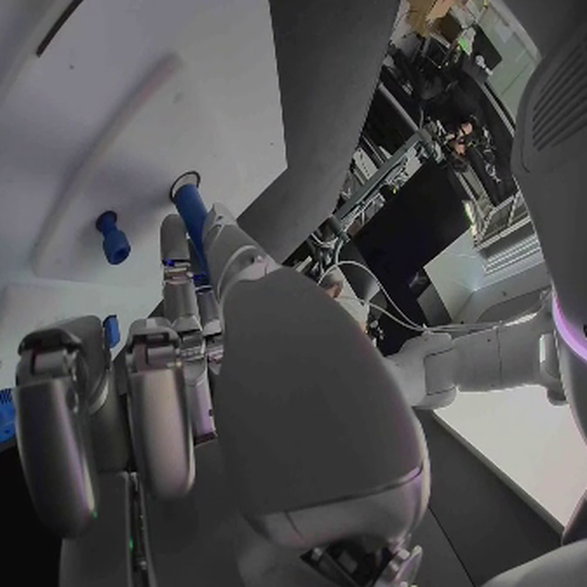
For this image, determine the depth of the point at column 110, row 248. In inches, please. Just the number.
3.6
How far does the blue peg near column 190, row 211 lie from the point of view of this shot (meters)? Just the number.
0.125
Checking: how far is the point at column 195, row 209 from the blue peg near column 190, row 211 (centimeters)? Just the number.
0.3
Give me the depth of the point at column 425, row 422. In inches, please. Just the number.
84.8
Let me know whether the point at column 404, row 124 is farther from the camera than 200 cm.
no
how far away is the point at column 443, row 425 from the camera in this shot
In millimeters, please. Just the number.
1968
